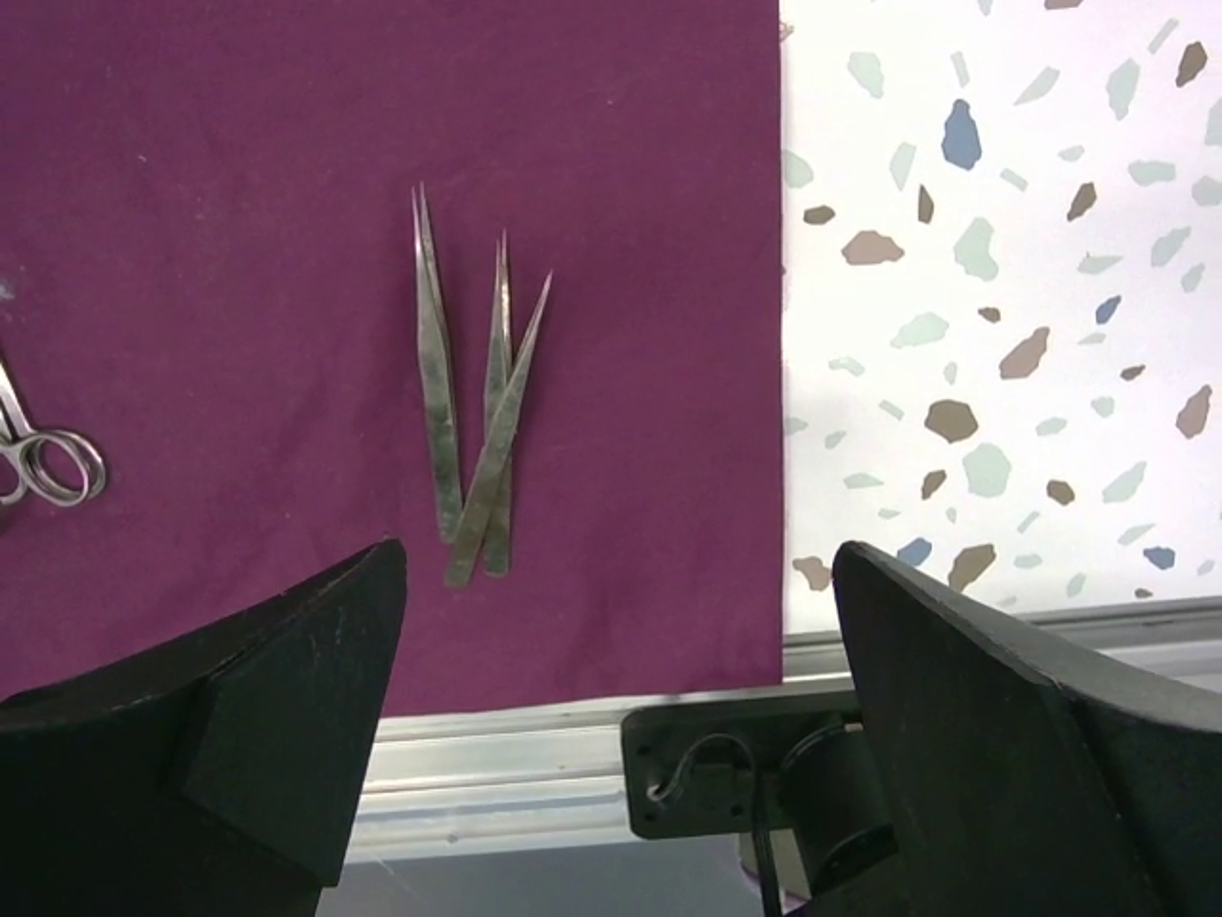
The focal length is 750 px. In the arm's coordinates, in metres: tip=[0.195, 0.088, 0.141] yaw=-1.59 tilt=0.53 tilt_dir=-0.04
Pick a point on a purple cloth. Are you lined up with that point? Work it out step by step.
Purple cloth: pixel (214, 161)
Where the gripper would land: (620, 396)
Gap right in the image ≈ -0.130 m
Gap up in the image ≈ 0.081 m
Image right, in the arm's axes = (cos(yaw), sin(yaw)) = (cos(-1.59), sin(-1.59)) = (-0.019, -1.000)
Image up, in the arm's axes = (-sin(yaw), cos(yaw)) = (1.000, -0.019)
Move = gap right × image right + gap up × image up = -0.130 × (-0.019, -1.000) + 0.081 × (1.000, -0.019) = (0.083, 0.128) m
New position = tip + move = (0.195, 0.088) + (0.083, 0.128) = (0.278, 0.216) m
Distance to move = √(0.083² + 0.128²) = 0.153 m
Lined up (within 0.02 m)? 0.153 ≥ 0.02, so no
